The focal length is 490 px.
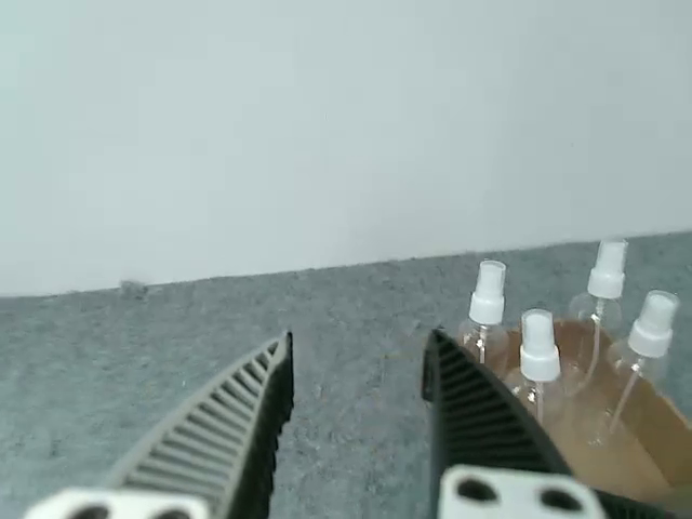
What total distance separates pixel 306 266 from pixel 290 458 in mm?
271

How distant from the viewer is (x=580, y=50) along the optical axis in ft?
1.646

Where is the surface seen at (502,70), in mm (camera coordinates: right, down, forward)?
(164, -201, 510)

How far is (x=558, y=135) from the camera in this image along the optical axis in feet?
1.831

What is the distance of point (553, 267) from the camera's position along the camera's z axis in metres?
0.576

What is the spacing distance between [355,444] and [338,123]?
0.328 m

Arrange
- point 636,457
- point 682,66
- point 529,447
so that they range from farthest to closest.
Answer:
point 682,66 → point 636,457 → point 529,447

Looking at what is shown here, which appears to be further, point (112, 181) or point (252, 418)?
point (112, 181)

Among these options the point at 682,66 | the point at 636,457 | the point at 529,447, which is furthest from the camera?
the point at 682,66

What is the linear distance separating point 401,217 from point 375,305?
134 mm

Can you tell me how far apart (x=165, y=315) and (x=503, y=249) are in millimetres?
421

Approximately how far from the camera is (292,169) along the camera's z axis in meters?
0.551

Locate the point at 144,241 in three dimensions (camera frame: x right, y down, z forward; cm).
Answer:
(-25.3, -2.8, 61.9)

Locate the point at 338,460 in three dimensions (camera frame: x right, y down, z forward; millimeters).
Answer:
(-4, 156, 387)

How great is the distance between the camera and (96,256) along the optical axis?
0.626 m

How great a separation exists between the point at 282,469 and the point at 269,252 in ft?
0.974

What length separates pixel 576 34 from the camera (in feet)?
1.613

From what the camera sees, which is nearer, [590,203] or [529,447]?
[529,447]

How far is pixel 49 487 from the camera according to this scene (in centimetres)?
39.6

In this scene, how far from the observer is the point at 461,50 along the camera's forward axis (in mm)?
495

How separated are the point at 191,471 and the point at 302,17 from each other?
0.475 meters

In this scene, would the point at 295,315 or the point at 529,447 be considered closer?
the point at 529,447

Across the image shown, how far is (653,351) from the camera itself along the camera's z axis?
0.325 metres
